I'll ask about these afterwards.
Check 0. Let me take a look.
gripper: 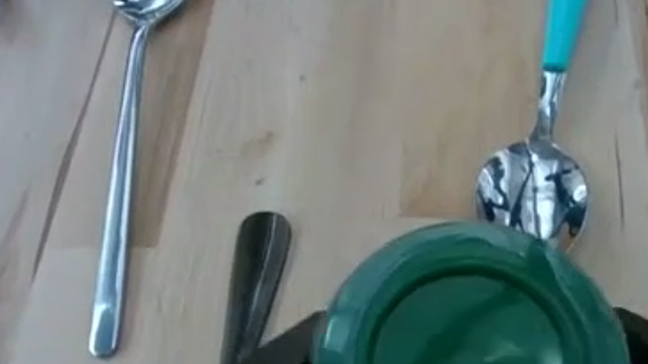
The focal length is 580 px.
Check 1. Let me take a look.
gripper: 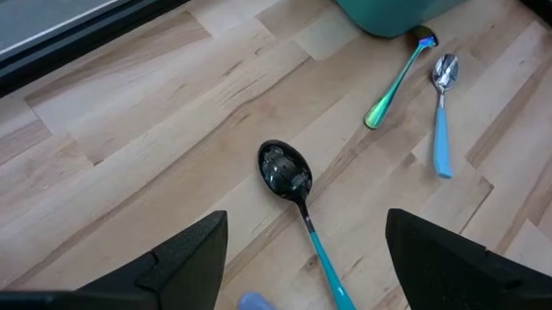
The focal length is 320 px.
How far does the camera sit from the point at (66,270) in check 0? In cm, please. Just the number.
22.1
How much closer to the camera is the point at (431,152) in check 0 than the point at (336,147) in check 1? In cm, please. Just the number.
9.7
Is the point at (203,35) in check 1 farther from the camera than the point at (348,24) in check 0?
yes
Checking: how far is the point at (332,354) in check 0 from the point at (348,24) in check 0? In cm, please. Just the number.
19.3
